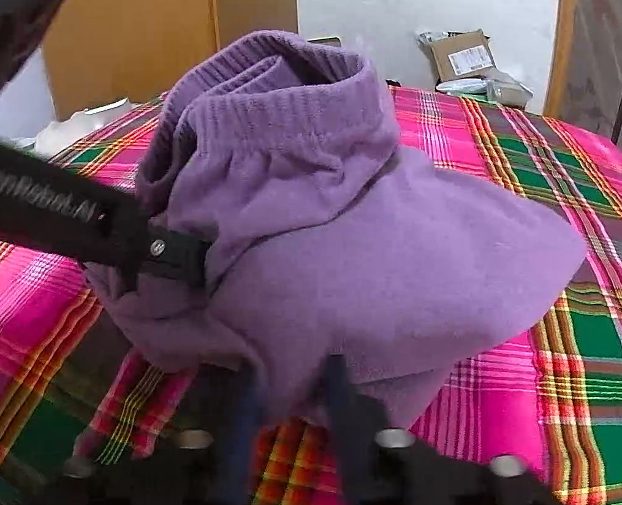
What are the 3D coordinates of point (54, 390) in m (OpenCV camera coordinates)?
(-0.136, 0.072, 0.157)

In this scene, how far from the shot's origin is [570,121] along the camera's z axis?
1306 mm

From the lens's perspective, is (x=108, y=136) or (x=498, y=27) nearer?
(x=108, y=136)

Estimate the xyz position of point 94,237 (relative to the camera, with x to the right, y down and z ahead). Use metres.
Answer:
(-0.053, -0.004, 0.082)

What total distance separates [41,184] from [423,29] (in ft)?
4.575

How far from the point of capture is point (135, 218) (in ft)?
0.298

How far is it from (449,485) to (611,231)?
1.062ft

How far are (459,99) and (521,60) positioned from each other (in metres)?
0.845

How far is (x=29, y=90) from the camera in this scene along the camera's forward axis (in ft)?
3.386

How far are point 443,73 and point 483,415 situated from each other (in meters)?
1.170

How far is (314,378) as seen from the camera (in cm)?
12.7

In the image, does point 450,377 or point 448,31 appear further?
point 448,31

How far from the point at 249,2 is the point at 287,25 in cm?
29.3

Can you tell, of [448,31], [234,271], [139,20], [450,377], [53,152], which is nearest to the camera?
[234,271]

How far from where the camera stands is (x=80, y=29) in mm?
903

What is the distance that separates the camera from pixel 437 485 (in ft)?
0.210

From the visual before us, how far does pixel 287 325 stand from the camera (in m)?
0.130

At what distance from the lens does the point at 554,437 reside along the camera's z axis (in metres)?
0.135

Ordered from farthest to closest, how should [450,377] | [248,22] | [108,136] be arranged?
[248,22], [108,136], [450,377]

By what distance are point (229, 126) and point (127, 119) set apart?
46.9 cm

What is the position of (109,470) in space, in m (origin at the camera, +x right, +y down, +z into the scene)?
(-0.045, 0.049, 0.066)

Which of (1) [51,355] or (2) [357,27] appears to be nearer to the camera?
(1) [51,355]

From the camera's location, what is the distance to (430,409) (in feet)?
0.510
